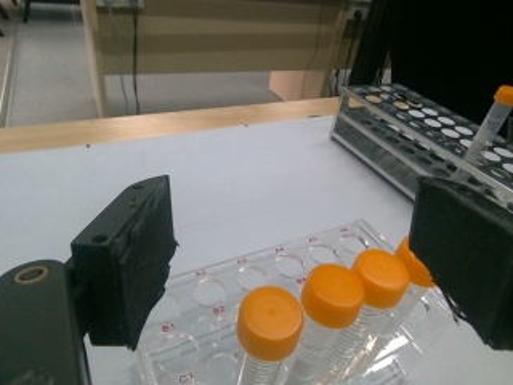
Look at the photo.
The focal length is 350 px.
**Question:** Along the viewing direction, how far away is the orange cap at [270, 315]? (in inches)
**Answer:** I'd say 4.3 in.

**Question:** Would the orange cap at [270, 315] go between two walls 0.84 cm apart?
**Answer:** no

